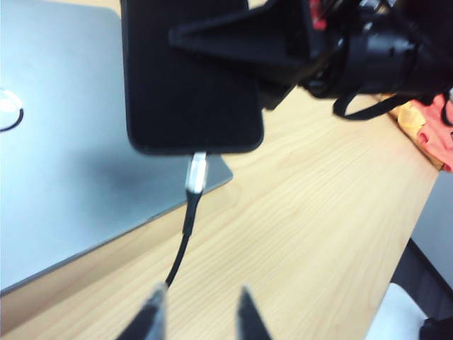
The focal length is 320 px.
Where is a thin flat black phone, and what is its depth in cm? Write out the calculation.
Location: (188, 71)
Endpoints: (125, 79), (242, 74)
Size in pixels = √((242 - 125)² + (79 - 74)²) = 117 px
Physical size ≈ 6.9 cm
Distance from the camera = focal length · physical size / size in pixels = 320 · 6.9 / 117 = 18.9 cm
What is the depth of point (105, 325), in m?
0.198
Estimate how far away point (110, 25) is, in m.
0.329
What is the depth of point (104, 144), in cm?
24.6
